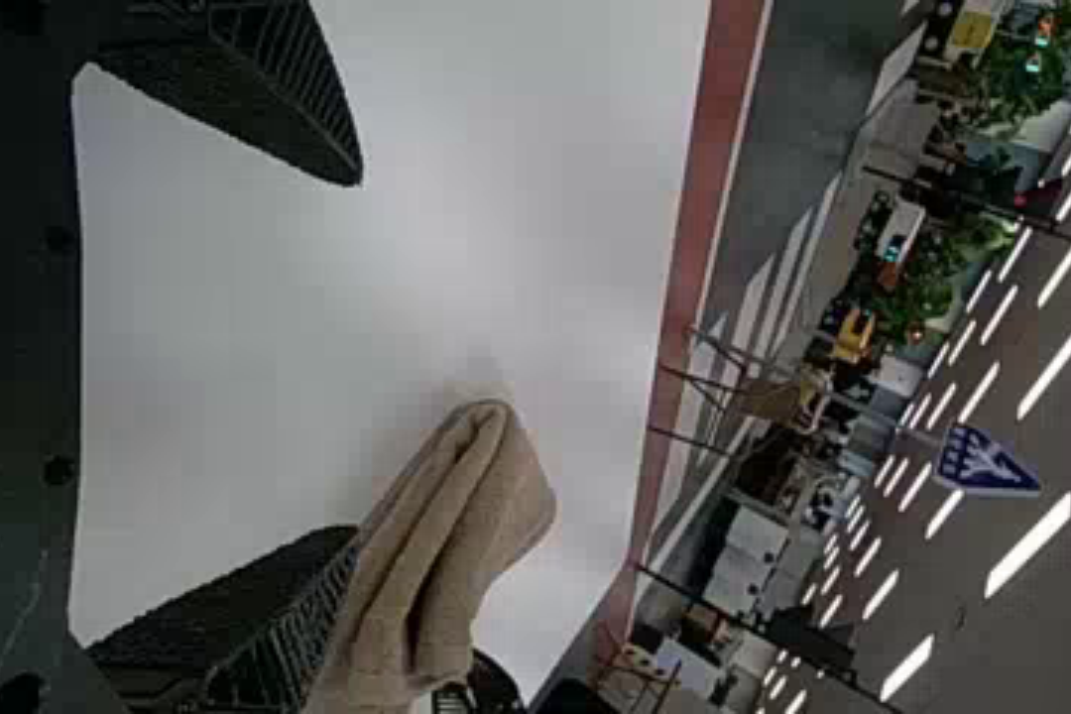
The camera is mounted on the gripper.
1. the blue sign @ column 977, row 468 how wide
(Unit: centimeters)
approx. 48.4 cm
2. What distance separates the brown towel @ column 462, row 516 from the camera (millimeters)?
approx. 405 mm
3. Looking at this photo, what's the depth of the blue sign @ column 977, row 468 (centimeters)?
approx. 316.3 cm
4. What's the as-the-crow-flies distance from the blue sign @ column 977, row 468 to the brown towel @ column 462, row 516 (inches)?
approx. 132.1 in
